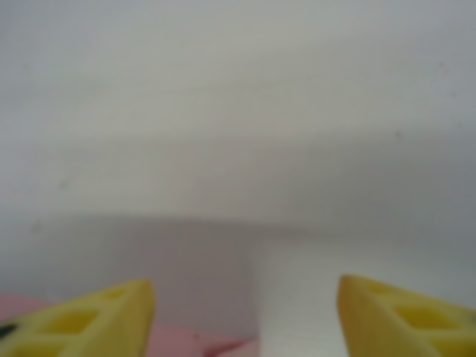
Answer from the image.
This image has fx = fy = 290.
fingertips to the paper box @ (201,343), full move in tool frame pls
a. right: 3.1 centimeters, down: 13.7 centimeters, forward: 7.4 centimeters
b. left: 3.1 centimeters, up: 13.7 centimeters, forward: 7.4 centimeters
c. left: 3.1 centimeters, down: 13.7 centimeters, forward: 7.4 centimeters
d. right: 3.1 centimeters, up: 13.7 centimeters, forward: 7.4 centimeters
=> c
